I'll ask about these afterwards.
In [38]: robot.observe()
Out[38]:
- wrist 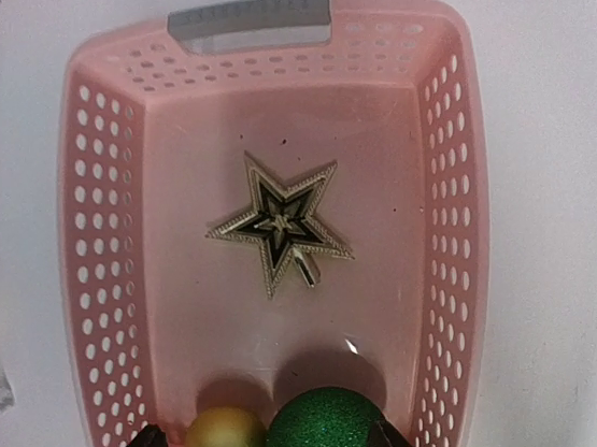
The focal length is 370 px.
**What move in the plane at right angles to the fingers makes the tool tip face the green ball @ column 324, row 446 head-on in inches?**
Right 1.2 inches and down 3.2 inches.

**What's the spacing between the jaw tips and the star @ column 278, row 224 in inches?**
Approximately 6.2 inches.

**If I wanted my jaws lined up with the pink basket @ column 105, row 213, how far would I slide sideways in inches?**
Left 3.8 inches.

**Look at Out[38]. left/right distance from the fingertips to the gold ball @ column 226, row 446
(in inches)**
Left 1.0 inches.

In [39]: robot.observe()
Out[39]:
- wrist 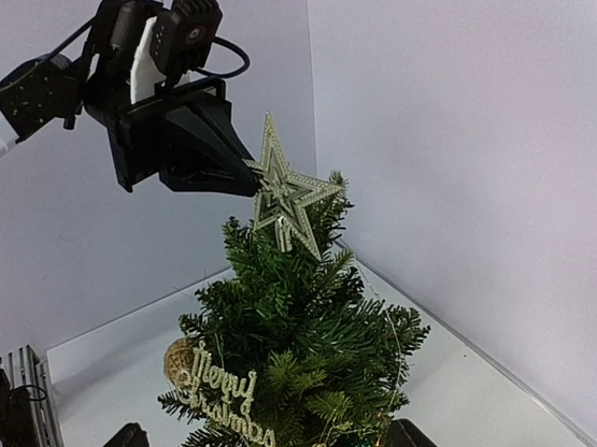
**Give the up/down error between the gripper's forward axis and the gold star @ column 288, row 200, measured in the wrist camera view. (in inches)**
Up 0.8 inches.

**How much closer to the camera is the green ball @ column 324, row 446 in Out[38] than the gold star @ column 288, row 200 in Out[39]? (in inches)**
1.7 inches.

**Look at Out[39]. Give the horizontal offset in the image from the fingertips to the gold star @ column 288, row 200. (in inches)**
Right 0.5 inches.

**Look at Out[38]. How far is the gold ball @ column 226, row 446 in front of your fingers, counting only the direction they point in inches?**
Approximately 2.9 inches.

